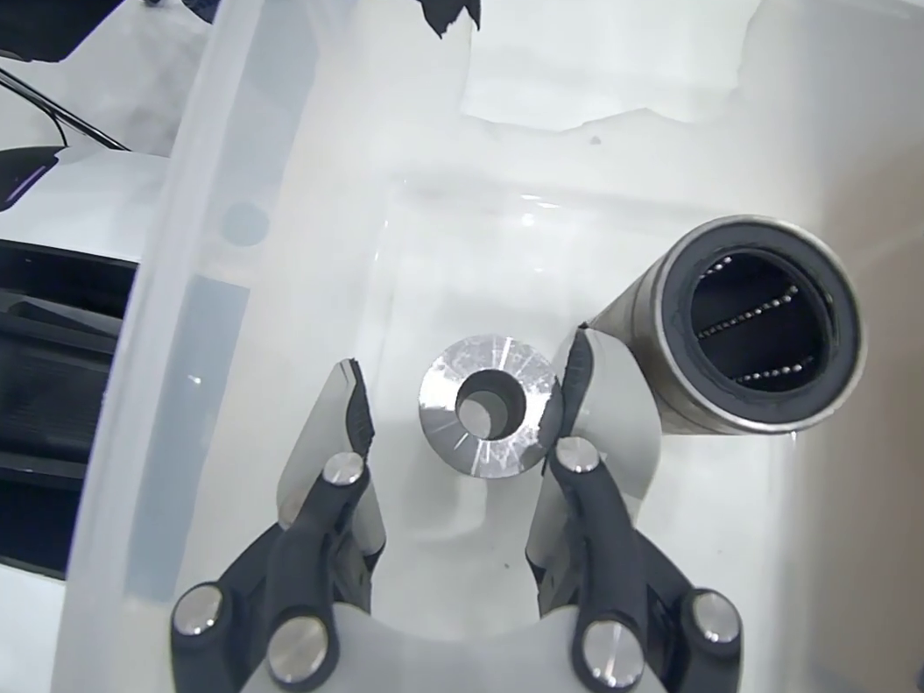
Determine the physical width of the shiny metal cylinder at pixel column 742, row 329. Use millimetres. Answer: roughly 53 millimetres
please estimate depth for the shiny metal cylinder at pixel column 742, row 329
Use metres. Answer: About 0.110 metres.
